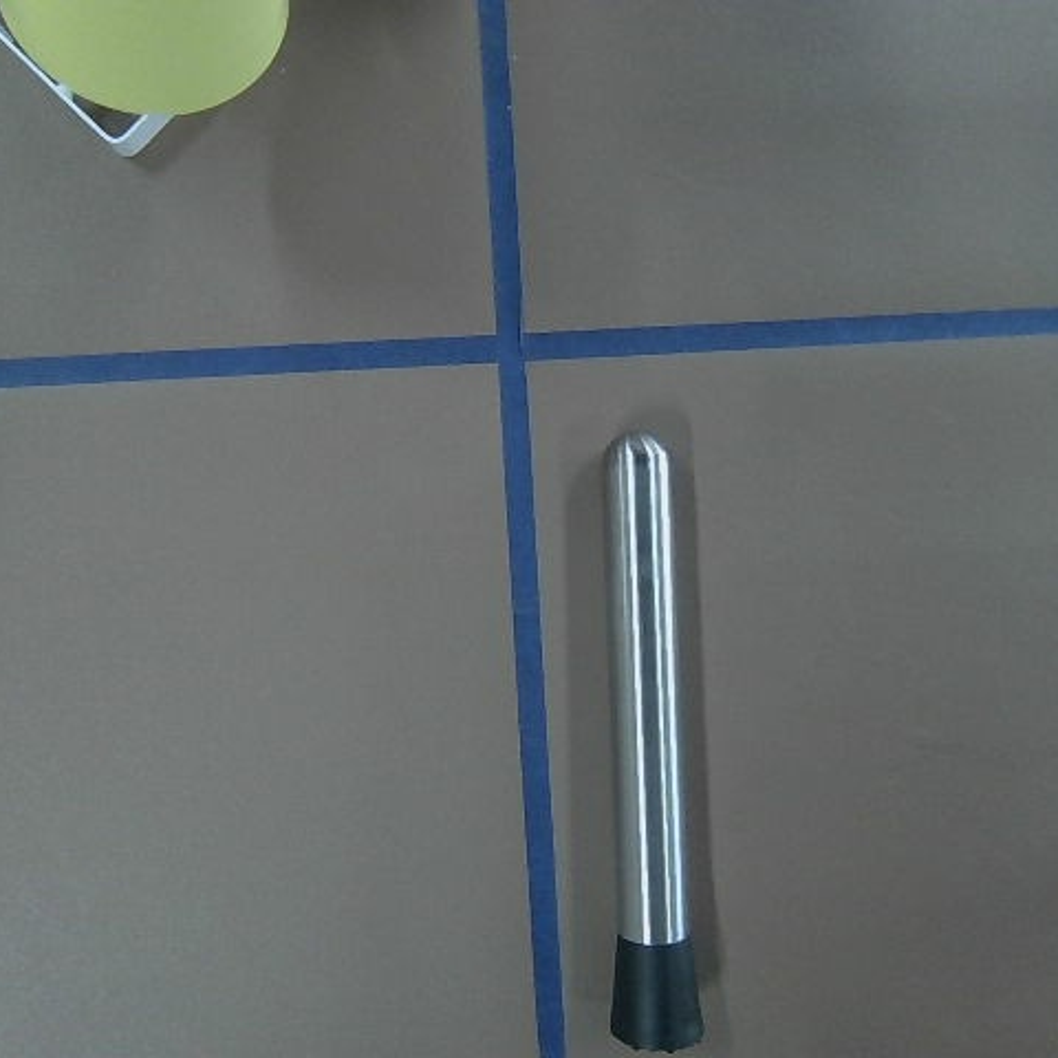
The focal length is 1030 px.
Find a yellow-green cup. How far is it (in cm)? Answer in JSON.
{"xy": [137, 56], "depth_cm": 26.5}
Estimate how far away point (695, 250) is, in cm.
36.6
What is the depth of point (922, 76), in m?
0.368
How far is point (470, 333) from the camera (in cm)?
36.3
